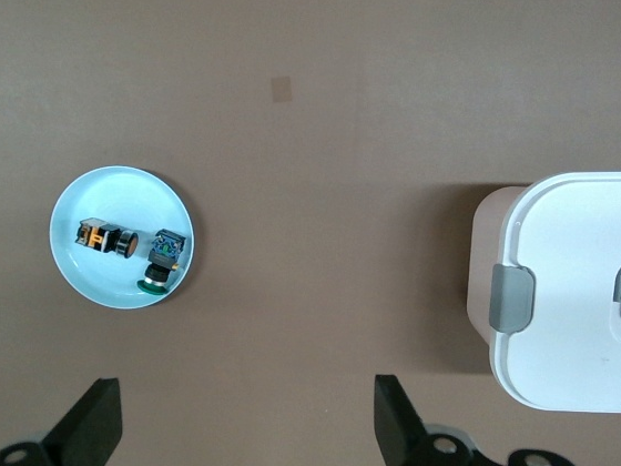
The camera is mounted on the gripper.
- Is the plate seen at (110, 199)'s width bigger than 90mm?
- yes
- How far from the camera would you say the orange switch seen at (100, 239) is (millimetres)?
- around 525mm
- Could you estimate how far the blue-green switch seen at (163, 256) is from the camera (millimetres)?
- around 534mm
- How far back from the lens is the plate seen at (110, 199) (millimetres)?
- around 553mm
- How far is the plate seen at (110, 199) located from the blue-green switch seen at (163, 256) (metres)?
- around 0.105m
